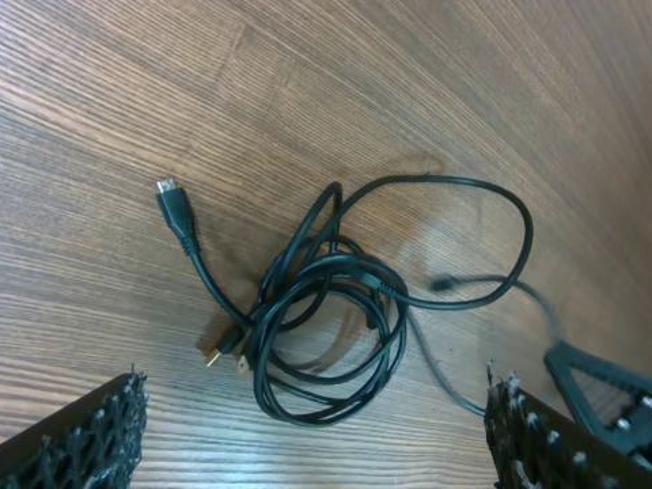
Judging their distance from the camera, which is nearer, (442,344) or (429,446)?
(442,344)

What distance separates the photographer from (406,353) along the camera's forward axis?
397mm

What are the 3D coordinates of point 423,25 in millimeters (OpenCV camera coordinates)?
(69, -156, 313)

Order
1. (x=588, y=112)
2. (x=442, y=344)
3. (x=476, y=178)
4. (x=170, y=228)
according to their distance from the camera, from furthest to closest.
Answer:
1. (x=588, y=112)
2. (x=442, y=344)
3. (x=476, y=178)
4. (x=170, y=228)

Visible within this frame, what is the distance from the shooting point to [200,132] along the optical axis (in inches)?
9.87

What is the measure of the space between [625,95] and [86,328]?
21.90 inches

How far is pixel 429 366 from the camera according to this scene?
420mm

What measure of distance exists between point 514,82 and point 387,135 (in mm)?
143

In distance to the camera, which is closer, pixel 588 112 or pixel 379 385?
pixel 379 385

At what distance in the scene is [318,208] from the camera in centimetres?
30.6

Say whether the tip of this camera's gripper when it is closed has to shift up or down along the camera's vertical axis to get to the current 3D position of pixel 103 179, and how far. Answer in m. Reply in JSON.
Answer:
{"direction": "up", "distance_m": 0.068}

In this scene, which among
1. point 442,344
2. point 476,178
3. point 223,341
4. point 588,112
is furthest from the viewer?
point 588,112

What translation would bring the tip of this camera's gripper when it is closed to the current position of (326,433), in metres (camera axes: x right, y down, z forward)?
(0.002, 0.126, 0.275)

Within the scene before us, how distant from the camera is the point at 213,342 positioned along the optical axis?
0.29m

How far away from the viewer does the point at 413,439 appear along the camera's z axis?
437 mm

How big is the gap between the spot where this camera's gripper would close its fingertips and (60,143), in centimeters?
19.7

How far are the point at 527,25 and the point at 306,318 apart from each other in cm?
30.5

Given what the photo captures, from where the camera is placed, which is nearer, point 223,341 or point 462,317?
point 223,341

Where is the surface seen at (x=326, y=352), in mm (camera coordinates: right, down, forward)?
(1, 85, 345)

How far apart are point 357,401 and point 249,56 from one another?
0.28 meters

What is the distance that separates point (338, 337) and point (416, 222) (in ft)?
0.37

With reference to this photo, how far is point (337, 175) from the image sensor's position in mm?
308

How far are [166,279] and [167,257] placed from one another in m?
0.01

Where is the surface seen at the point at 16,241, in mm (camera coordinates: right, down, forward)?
(-154, -2, 217)

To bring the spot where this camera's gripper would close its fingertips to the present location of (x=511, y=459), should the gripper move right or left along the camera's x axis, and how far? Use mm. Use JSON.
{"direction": "right", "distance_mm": 38}

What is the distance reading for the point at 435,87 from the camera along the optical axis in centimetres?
33.4

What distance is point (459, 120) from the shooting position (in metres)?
0.36
